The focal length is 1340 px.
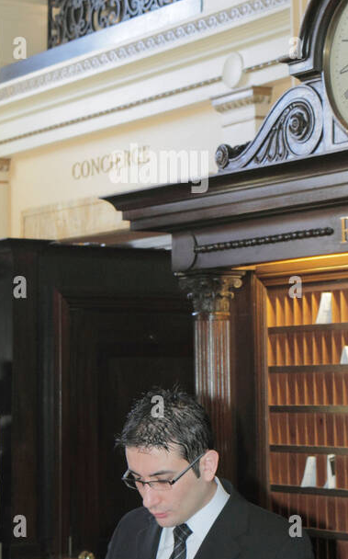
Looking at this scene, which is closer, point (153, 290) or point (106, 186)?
point (153, 290)

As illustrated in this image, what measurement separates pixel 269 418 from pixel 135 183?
3.69 m

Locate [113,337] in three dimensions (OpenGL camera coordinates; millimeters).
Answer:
(-342, -328, -7562)

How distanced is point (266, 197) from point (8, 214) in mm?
5808

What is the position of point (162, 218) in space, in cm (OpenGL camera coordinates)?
(-5, 24, -521)

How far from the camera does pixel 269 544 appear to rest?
336 cm

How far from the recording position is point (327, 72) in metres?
4.66

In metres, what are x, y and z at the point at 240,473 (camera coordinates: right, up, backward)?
(0.25, -0.74, -5.14)

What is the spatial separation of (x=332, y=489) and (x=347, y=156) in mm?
1293

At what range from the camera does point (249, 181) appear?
4.81 metres

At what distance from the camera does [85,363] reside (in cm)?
746

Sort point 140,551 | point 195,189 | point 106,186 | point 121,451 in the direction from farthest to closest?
point 106,186 → point 121,451 → point 195,189 → point 140,551

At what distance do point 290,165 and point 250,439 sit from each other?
1.14 m

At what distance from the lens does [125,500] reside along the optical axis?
7531 millimetres

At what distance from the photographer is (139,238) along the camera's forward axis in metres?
9.14

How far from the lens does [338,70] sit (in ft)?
15.2

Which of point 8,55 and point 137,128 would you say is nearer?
point 137,128

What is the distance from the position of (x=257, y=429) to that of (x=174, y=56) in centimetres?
357

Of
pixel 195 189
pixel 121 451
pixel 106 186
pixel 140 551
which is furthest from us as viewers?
pixel 106 186

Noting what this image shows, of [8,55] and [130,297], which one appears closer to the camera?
[130,297]

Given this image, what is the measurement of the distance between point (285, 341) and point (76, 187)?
14.8ft

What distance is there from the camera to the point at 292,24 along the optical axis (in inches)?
264

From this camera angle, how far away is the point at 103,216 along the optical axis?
9032mm
